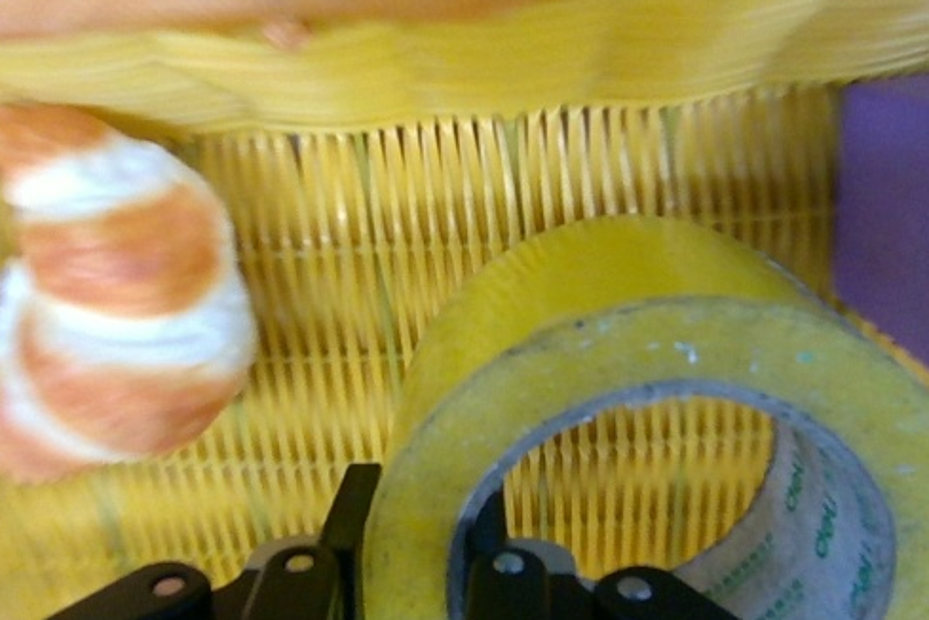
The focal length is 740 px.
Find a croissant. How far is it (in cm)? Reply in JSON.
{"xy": [109, 347], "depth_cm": 16.3}
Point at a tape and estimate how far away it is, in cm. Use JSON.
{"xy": [855, 556], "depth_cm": 14.0}
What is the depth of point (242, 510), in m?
0.235
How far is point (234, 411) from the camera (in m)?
0.224
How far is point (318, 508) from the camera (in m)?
0.235
